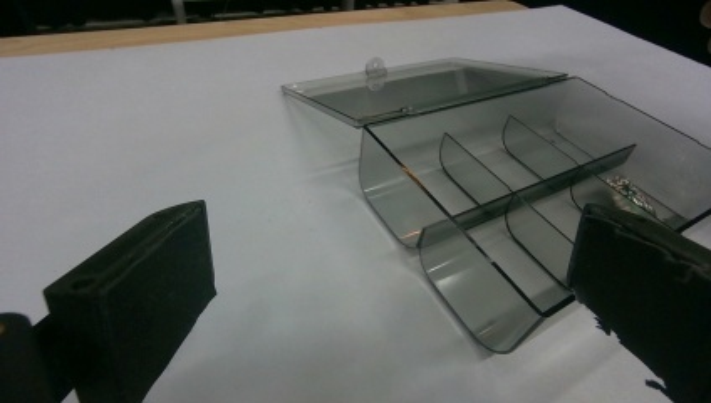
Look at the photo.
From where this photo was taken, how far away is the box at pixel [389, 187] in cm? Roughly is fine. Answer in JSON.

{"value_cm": 18}

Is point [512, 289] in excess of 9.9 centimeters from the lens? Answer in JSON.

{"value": true}

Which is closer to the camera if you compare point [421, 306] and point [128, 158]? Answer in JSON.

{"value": "point [421, 306]"}

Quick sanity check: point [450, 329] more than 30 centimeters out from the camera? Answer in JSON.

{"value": false}

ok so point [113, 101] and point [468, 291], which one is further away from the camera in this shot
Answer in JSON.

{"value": "point [113, 101]"}

